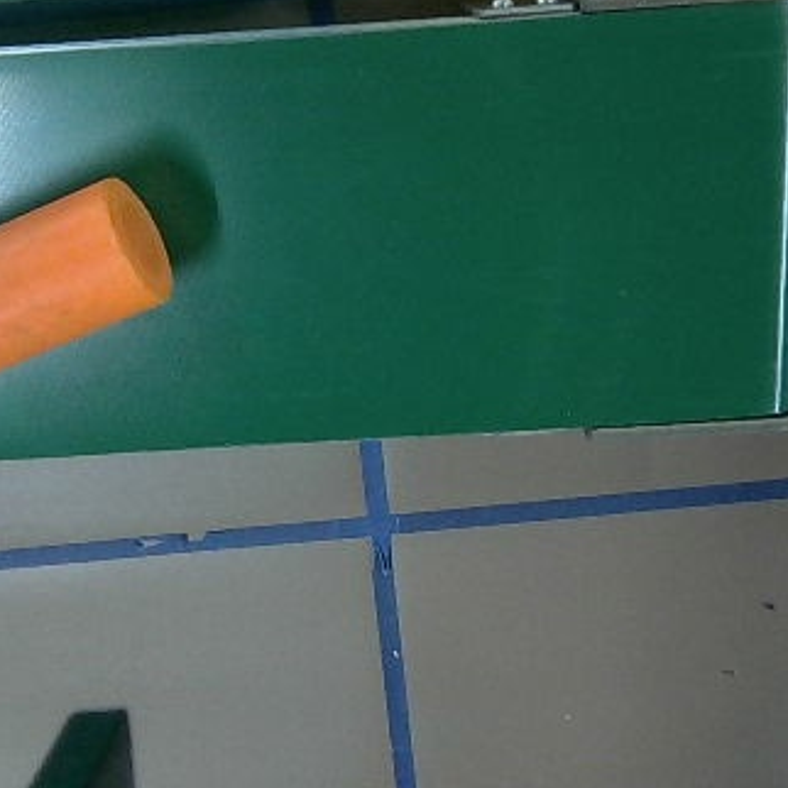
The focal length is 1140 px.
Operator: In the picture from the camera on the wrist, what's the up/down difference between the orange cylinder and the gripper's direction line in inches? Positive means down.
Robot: -2.0
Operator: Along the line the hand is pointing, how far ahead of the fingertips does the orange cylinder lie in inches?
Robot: 8.7
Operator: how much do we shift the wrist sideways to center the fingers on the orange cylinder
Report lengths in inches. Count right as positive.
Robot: -4.5
